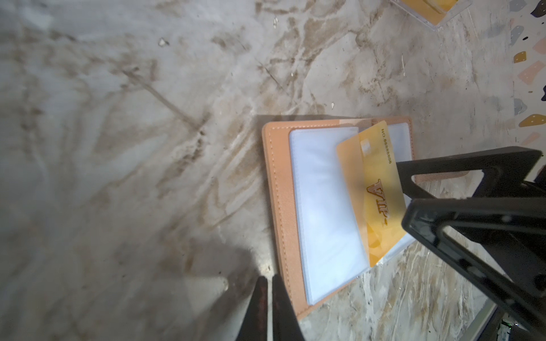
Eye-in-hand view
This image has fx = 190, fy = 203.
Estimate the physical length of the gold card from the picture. Best guess, 7.9 cm.
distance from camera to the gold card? I'd estimate 13.0 cm.
